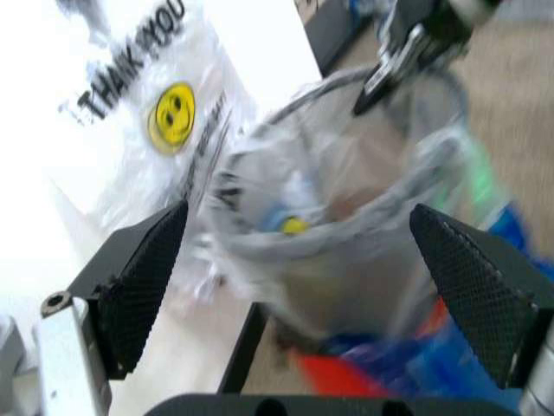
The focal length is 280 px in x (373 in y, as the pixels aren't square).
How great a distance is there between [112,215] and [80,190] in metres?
0.040

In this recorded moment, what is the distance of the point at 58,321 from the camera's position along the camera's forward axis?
6.5cm

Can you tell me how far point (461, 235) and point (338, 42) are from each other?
1.133m

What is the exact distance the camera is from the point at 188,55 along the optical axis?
476 mm

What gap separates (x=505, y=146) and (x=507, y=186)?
79 millimetres

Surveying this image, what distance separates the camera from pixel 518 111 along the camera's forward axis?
544mm

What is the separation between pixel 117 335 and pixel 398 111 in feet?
0.976

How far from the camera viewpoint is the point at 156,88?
17.18 inches

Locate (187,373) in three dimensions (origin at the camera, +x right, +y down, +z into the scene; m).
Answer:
(-0.145, 0.201, 0.459)

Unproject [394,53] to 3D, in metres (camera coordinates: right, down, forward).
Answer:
(0.115, -0.113, 0.271)

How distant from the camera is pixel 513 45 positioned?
0.646 metres

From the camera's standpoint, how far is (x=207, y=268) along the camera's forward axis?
1.367 feet

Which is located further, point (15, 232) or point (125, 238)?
point (15, 232)

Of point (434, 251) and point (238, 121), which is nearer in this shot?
point (434, 251)

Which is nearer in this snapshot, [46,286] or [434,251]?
[434,251]

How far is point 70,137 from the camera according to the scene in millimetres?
324

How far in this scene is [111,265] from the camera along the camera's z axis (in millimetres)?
81

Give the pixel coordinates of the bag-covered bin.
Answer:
[346, 243]
